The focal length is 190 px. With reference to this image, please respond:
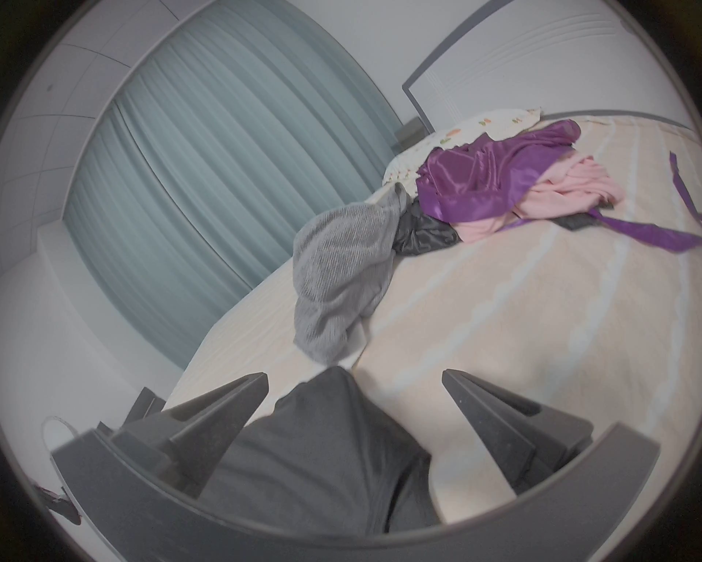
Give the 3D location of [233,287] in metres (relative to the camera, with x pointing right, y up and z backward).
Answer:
(-0.963, -0.059, -1.411)

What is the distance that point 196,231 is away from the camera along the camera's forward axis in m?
1.190

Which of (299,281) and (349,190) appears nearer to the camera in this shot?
(299,281)

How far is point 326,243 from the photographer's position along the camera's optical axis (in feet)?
0.822

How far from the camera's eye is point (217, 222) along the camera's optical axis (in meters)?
1.200

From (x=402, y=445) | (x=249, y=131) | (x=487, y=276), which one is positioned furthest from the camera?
(x=249, y=131)

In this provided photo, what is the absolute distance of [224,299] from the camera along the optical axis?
1.441 m

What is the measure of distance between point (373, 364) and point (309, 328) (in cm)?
7.3

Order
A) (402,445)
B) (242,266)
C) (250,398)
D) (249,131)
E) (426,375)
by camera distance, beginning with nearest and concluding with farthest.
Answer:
(250,398)
(402,445)
(426,375)
(249,131)
(242,266)

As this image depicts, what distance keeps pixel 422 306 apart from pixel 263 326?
408 millimetres

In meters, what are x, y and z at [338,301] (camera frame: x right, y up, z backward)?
(-0.013, -0.023, -0.204)

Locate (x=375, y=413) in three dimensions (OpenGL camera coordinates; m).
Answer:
(0.019, -0.099, -0.123)

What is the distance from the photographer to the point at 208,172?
104.6 centimetres

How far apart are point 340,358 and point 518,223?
26.3cm

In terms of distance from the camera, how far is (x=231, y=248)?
129.3 centimetres

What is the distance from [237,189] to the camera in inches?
44.90

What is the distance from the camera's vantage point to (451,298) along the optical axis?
0.579ft

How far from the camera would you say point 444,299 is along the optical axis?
7.14 inches

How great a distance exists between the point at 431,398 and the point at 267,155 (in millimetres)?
1490

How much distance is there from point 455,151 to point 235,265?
1545mm

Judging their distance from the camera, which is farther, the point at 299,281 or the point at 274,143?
the point at 274,143

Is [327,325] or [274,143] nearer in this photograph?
[327,325]

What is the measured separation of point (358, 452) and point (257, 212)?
1447 millimetres
